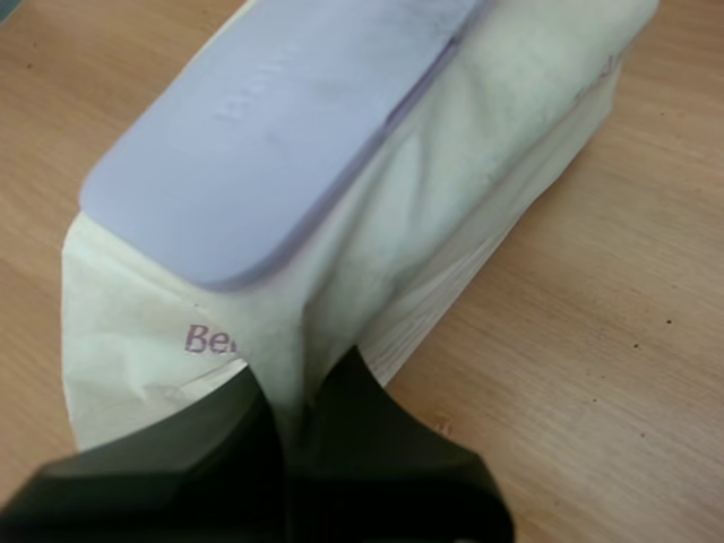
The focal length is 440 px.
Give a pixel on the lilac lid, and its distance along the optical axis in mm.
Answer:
(261, 126), 102 mm

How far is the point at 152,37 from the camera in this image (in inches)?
9.31

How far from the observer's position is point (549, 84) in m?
0.107

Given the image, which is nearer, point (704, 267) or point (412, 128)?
point (412, 128)

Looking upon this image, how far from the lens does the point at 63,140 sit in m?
0.222

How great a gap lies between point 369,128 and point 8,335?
0.634ft

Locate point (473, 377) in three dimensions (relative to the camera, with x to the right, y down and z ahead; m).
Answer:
(0.036, 0.038, 0.154)

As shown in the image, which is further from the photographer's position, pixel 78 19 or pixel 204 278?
pixel 78 19

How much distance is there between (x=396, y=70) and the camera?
101 millimetres

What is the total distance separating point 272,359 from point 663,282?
0.140m

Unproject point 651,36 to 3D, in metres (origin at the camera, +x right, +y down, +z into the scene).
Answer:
(0.120, -0.099, 0.185)

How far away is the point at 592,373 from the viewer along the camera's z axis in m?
0.148

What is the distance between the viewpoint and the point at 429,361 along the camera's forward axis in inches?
6.24

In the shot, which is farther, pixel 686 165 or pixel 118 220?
pixel 686 165

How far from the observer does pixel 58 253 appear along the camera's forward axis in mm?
200

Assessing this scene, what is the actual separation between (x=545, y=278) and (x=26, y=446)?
0.212 m

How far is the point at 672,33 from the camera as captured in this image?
18.4cm

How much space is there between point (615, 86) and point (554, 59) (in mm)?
94
